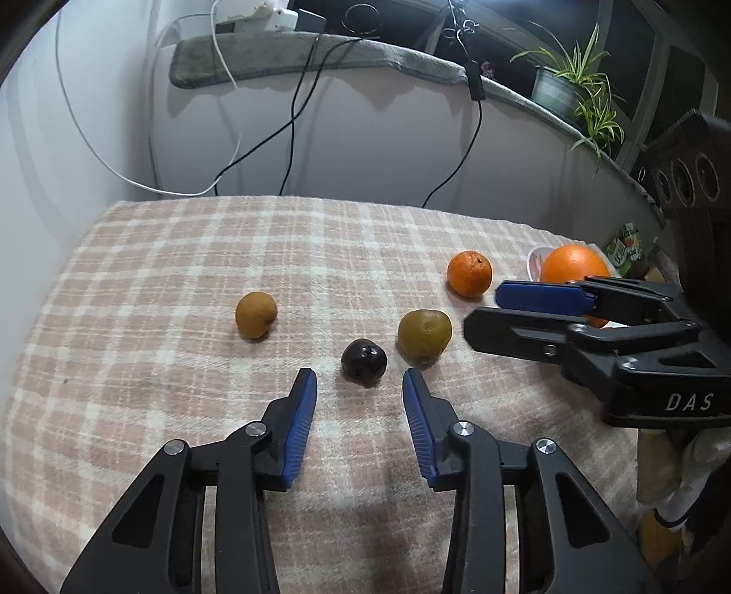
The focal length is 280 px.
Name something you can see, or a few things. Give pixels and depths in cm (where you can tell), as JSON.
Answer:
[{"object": "green-yellow fruit", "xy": [424, 334], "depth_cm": 16.0}, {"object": "small orange", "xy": [469, 273], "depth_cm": 20.5}, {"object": "brown fruit", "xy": [256, 315], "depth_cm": 15.3}, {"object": "dark plum", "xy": [364, 360], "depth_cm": 14.7}, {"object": "potted plant", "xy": [570, 87]}]

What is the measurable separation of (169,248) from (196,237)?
2.6 centimetres

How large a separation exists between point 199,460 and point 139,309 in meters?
0.15

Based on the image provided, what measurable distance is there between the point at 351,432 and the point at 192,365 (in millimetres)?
98

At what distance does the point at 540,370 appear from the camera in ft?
0.61

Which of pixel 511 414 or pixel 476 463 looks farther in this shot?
pixel 511 414

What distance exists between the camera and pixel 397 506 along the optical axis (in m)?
0.11

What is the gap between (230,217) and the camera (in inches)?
9.23

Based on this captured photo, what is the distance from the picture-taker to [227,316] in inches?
6.55

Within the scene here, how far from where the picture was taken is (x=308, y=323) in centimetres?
17.6

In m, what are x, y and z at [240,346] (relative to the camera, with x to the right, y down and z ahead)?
(-0.072, 0.026, 0.156)

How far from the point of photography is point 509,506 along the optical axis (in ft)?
0.37

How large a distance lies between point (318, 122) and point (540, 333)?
40.2 cm

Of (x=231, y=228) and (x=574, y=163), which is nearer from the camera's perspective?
(x=231, y=228)

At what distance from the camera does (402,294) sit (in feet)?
0.69

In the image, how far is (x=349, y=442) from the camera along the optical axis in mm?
130

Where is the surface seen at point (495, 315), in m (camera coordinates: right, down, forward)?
(0.053, 0.004, 0.100)

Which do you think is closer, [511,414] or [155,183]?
[511,414]
